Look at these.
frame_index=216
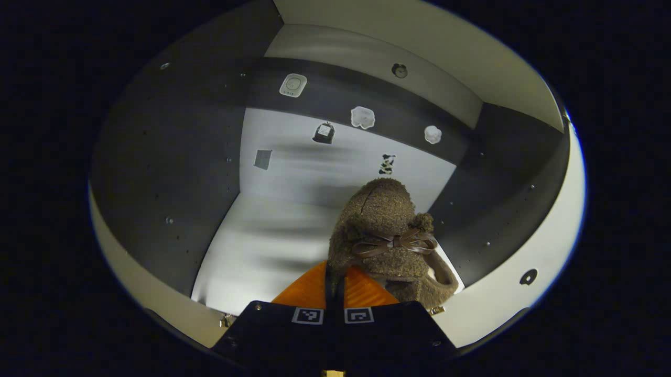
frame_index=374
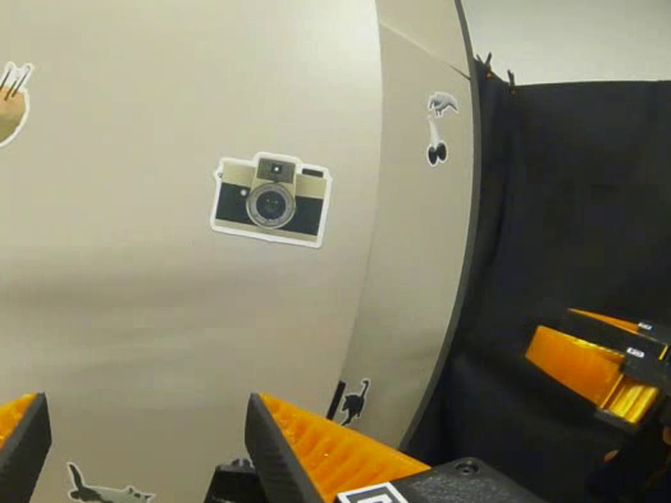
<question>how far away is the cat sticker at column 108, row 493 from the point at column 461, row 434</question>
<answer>About 76.1 cm.</answer>
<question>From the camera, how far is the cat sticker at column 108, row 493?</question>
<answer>About 18.9 cm.</answer>
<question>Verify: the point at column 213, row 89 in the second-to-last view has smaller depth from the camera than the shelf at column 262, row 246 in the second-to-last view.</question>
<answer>Yes.</answer>
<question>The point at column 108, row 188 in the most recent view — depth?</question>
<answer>About 16.8 cm.</answer>
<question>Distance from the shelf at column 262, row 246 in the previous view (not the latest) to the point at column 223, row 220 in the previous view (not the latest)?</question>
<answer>About 9.8 cm.</answer>
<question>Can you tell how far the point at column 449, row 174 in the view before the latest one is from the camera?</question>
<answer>About 37.0 cm.</answer>
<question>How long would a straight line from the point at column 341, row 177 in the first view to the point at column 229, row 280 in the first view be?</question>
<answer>About 29.4 cm.</answer>
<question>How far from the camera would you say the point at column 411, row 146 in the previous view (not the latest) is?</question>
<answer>About 31.8 cm.</answer>
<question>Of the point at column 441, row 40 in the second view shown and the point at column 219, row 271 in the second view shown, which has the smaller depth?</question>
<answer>The point at column 219, row 271 in the second view shown.</answer>
